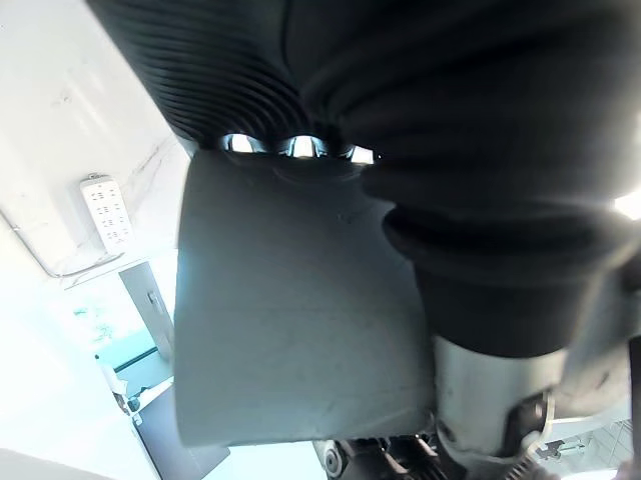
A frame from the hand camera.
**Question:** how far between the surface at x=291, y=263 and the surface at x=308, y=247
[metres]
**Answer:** About 0.006 m apart.

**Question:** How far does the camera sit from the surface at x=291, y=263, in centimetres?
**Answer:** It's roughly 7.9 cm from the lens.

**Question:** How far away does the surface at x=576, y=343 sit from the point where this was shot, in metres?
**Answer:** Roughly 0.078 m from the viewpoint.

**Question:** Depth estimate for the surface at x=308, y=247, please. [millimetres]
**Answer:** 80 mm, roughly.

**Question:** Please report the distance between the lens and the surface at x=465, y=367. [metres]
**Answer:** Looks like 0.070 m.

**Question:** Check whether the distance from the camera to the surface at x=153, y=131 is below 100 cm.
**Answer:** Yes

